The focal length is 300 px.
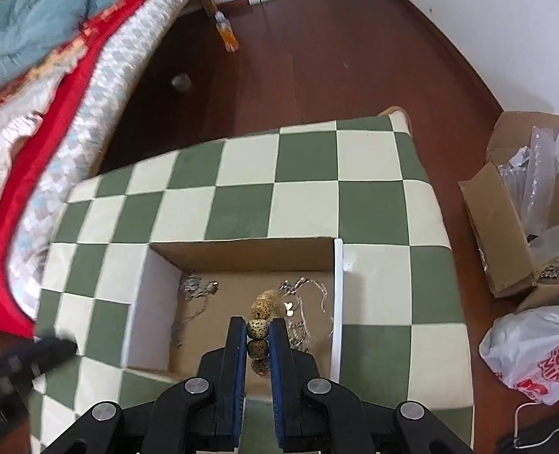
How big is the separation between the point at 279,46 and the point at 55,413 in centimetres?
160.4

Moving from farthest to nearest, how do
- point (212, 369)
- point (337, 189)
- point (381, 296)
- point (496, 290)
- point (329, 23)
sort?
1. point (329, 23)
2. point (496, 290)
3. point (337, 189)
4. point (381, 296)
5. point (212, 369)

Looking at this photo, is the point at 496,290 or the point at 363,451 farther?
the point at 496,290

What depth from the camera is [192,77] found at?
1344 millimetres

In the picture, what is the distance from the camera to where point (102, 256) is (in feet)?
1.21

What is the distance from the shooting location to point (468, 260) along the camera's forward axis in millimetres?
696

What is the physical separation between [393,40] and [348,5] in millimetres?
560

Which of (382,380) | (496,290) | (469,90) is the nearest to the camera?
(382,380)

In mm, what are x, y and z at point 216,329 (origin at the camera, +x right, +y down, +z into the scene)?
(-64, 104, 292)

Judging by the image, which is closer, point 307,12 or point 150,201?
point 150,201

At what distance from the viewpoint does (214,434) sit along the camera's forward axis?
0.06 metres

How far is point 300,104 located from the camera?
107.6 cm

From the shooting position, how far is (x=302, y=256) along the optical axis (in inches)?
10.58

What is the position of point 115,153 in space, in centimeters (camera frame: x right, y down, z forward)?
(-72.8, -34.6, 119.1)

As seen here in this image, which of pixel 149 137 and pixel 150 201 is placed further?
pixel 149 137

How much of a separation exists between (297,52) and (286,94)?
1.121 ft

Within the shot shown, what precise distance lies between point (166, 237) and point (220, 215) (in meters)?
0.07

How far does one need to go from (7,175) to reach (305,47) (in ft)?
4.38

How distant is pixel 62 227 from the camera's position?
1.377 feet

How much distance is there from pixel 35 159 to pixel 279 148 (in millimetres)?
538

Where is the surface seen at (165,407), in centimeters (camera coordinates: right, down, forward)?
(-2.8, 4.5, 6.2)

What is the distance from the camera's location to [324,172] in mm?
354

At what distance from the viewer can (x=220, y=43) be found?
4.842ft
